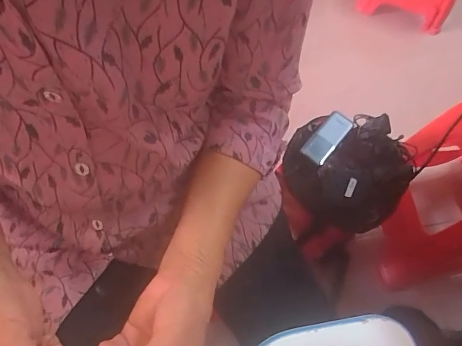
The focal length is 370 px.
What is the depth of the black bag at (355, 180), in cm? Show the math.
Edge pixels: (281, 169), (414, 169)
Actual span ≈ 27.8 cm
Span in the image = 414 - 281 = 133 px
Distance from the camera = focal length * actual span / span in the image = 370 * 27.8 / 133 = 77.3 cm
